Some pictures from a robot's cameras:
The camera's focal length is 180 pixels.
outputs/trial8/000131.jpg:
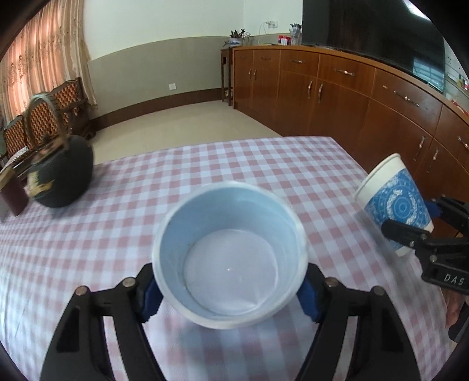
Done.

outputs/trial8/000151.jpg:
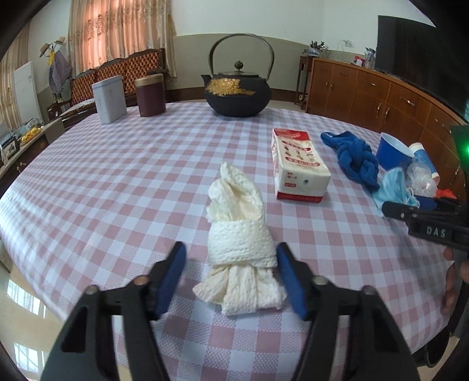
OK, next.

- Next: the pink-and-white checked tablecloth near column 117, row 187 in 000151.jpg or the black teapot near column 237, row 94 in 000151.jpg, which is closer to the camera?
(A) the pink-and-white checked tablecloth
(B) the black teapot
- A
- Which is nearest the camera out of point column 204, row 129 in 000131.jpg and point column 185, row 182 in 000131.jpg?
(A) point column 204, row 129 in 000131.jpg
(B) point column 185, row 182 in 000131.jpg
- B
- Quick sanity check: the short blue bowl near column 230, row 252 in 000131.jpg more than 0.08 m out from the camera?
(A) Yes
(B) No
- A
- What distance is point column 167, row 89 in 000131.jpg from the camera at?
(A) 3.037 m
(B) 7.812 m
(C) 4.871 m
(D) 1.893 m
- D
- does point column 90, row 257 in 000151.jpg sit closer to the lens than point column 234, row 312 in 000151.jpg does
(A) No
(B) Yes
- A
